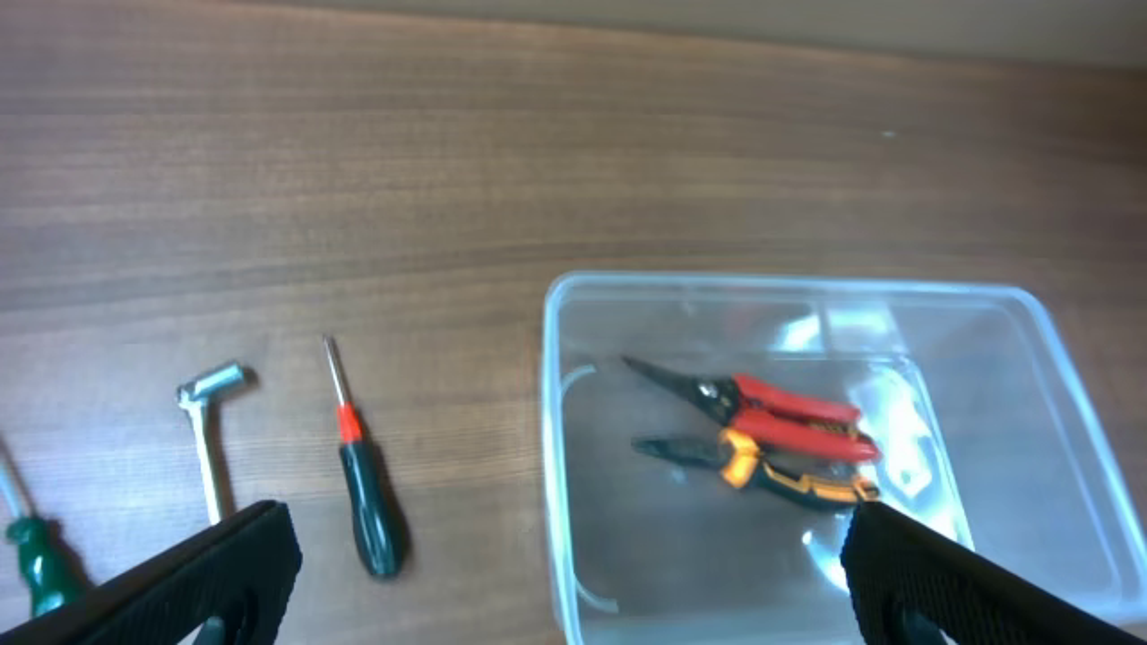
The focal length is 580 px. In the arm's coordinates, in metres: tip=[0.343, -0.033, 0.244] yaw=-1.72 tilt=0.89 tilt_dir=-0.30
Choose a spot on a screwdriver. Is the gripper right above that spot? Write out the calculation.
Screwdriver: at (371, 516)
Spot straight below the gripper: (486, 568)
Offset right in the image ≈ -0.063 m
Offset up in the image ≈ 0.024 m
Image right, in the arm's axes = (cos(yaw), sin(yaw)) = (cos(-1.72), sin(-1.72)) = (-0.149, -0.989)
Image up, in the arm's axes = (-sin(yaw), cos(yaw)) = (0.989, -0.149)
Move = offset right × image right + offset up × image up = -0.063 × (-0.149, -0.989) + 0.024 × (0.989, -0.149) = (0.033, 0.059) m
Target = tip + move = (0.343, -0.033) + (0.033, 0.059) = (0.376, 0.026) m
Distance to move = √(0.033² + 0.059²) = 0.068 m
Lined up (within 0.02 m)? 0.068 ≥ 0.02, so no
